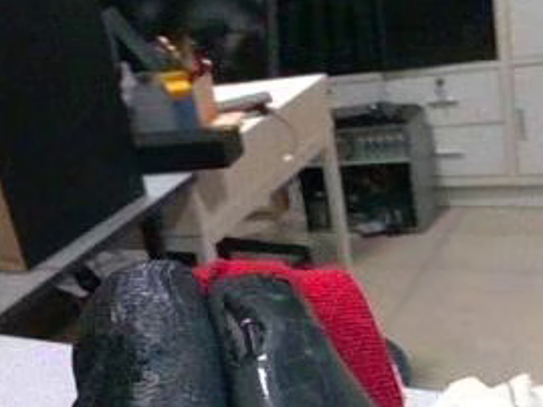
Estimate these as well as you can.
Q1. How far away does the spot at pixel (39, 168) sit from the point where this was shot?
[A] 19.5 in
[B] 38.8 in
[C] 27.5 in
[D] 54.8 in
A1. [B] 38.8 in

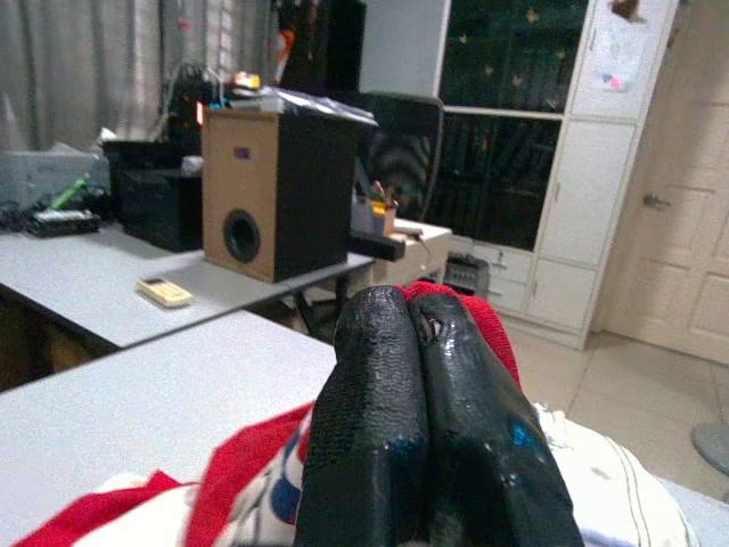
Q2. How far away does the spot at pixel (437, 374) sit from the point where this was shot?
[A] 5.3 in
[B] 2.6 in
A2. [B] 2.6 in

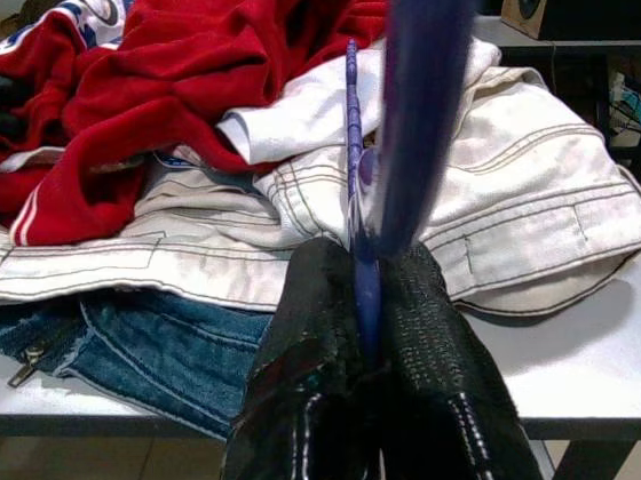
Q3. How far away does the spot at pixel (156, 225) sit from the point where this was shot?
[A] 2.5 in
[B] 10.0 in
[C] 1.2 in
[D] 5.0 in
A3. [B] 10.0 in

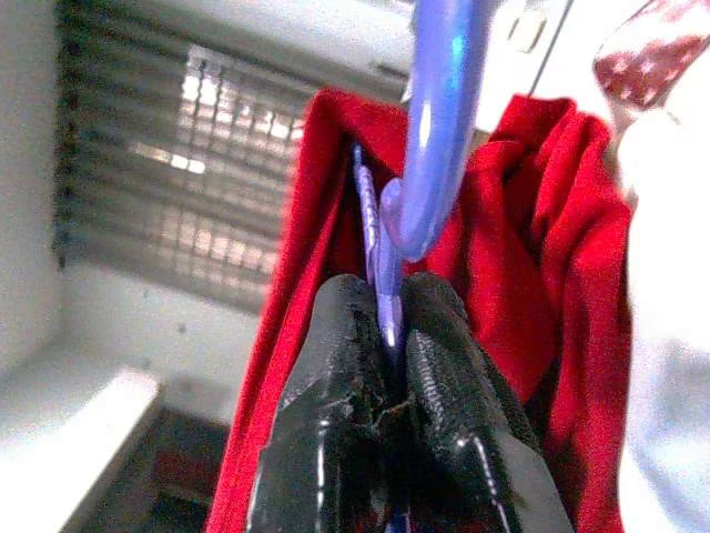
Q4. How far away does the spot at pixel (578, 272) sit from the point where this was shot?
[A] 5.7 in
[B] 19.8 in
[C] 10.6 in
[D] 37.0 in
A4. [A] 5.7 in

